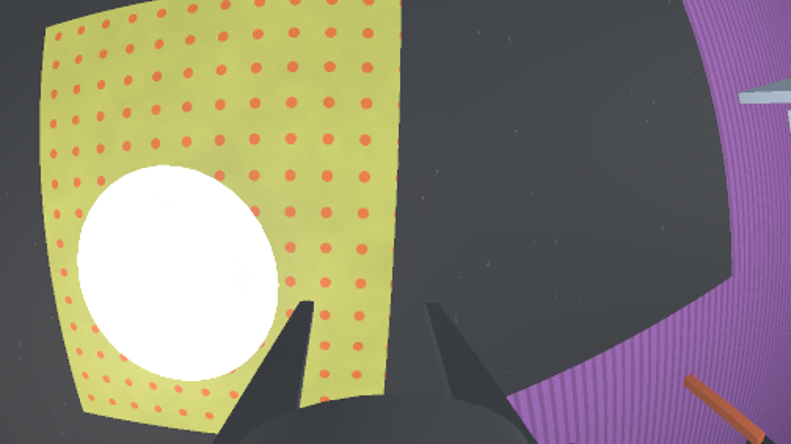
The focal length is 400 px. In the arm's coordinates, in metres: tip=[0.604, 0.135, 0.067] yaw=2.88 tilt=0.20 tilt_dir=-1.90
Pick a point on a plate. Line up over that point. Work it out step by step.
Plate: pixel (178, 273)
Where the gripper would land: (361, 252)
Gap right in the image: about -0.138 m
Gap up in the image: about -0.017 m
Image right, in the arm's axes = (cos(yaw), sin(yaw)) = (cos(2.88), sin(2.88)) = (-0.966, 0.259)
Image up, in the arm's axes = (-sin(yaw), cos(yaw)) = (-0.259, -0.966)
Move = gap right * image right + gap up * image up = -0.138 * (-0.966, 0.259) + (-0.017) * (-0.259, -0.966) = (0.138, -0.019) m
New position = tip + move = (0.604, 0.135) + (0.138, -0.019) = (0.742, 0.116) m
Length of the move = sqrt(0.138^2 + (-0.019)^2) = 0.139 m
Already lined up (within 0.02 m)? 0.139 >= 0.02, so no
